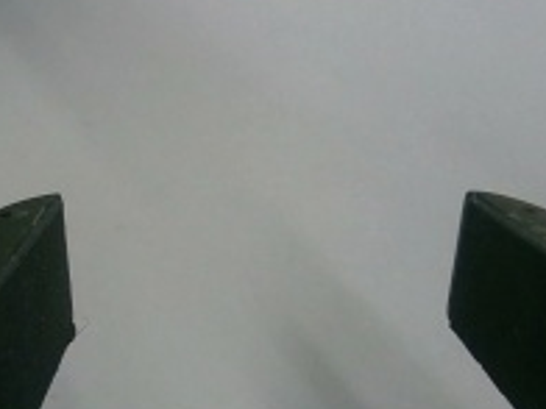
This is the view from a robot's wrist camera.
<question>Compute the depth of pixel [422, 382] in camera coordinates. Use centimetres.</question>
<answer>It's 15.5 cm away.</answer>
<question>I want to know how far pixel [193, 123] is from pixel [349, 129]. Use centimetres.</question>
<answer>Estimated: 5.9 cm.</answer>
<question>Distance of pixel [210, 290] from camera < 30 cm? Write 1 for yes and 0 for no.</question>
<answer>1</answer>
